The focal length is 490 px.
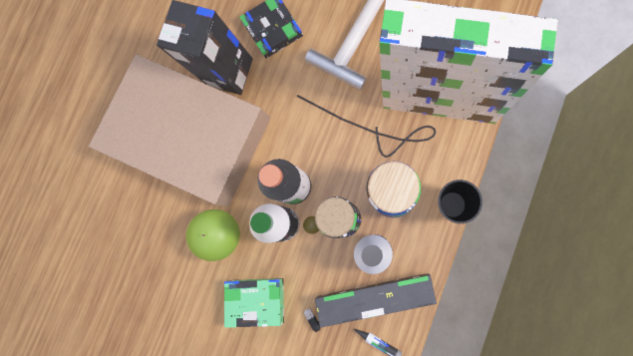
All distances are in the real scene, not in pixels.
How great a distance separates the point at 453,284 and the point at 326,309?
32.16 inches

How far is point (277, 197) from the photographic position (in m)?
0.73

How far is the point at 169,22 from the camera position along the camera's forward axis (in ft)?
2.31

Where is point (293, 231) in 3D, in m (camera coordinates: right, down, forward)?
(-0.036, 0.087, 0.804)

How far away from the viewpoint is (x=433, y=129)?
824 mm

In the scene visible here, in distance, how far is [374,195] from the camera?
67.7 cm

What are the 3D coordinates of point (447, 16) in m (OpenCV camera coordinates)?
(0.146, -0.181, 0.537)

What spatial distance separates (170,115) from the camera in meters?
0.82

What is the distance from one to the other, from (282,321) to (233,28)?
1.700 feet

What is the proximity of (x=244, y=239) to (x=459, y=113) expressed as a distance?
1.367 feet

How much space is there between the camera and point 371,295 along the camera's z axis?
776mm

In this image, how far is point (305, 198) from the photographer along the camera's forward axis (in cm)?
84.2

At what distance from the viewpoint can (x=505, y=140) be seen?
150.6 centimetres

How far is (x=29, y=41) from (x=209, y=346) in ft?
2.11

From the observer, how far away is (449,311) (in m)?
1.48

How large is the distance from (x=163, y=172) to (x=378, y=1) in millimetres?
458

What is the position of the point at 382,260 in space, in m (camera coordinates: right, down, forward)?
(0.094, 0.118, 0.701)
